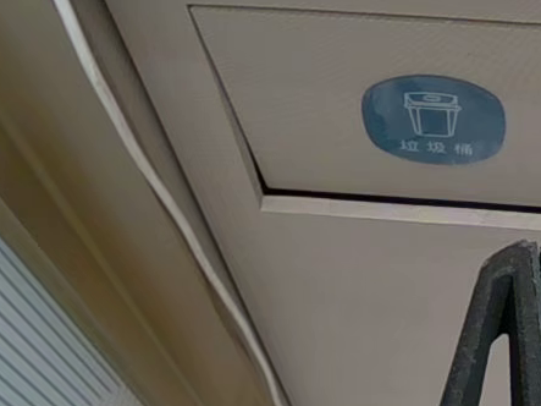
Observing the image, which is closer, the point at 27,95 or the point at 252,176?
the point at 27,95

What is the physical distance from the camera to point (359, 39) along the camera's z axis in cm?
51.1

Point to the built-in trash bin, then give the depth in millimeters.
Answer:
[443, 120], 560 millimeters

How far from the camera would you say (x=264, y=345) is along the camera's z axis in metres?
0.90

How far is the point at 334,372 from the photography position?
918mm

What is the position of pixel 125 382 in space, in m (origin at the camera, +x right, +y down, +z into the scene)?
(-0.129, 0.165, 0.774)

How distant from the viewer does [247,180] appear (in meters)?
0.65

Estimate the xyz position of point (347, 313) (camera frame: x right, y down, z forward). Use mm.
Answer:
(76, 109, 801)

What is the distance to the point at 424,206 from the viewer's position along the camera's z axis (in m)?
0.66

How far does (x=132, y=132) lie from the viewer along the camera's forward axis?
57.8 cm

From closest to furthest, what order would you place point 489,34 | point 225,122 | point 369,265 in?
point 489,34, point 225,122, point 369,265

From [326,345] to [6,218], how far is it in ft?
1.28

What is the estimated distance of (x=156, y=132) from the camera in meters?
0.62

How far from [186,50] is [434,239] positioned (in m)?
0.25

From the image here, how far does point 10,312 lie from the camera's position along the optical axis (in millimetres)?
609

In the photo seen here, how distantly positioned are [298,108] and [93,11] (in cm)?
14.0

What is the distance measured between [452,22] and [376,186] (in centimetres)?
19.3

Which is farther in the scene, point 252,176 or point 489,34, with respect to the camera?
point 252,176
